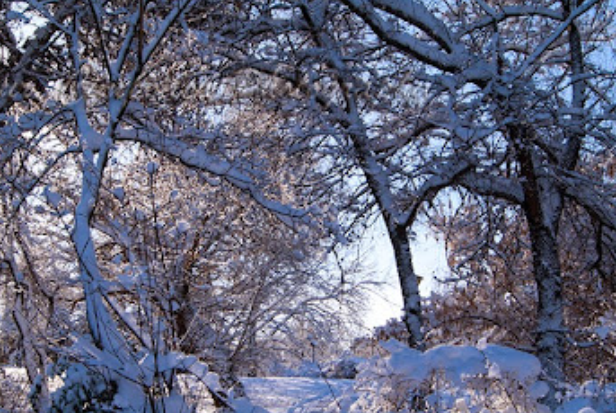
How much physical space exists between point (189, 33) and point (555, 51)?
4.97m

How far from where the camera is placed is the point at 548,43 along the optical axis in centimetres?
504

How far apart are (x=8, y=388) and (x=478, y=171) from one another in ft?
21.0

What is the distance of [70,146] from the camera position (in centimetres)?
676

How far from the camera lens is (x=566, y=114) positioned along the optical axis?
5496 millimetres

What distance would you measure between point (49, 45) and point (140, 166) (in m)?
1.58

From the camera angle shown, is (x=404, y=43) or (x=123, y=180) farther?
(x=123, y=180)

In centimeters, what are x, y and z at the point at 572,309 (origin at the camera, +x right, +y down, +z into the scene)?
(436, 174, 1074)

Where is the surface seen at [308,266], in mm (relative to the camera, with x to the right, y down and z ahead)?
(-20, 1396, 14479)

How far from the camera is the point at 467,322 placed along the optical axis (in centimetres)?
1005

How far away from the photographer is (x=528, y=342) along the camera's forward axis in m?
9.26

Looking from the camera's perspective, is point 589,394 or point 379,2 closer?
point 589,394

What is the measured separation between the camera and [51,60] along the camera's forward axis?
7.28m

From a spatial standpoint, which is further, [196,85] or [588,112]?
[196,85]

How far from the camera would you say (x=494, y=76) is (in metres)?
5.29

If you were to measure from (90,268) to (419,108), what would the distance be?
3.92m

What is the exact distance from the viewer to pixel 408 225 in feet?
26.7

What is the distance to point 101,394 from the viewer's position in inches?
161

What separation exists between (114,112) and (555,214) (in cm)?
464

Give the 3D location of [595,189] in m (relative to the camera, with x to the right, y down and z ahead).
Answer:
(2.77, -0.15, 6.40)

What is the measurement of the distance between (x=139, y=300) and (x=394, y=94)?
16.0ft

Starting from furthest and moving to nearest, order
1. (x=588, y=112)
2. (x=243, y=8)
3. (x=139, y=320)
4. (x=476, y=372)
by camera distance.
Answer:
(x=243, y=8)
(x=588, y=112)
(x=139, y=320)
(x=476, y=372)

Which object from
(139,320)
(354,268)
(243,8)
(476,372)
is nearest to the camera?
(476,372)
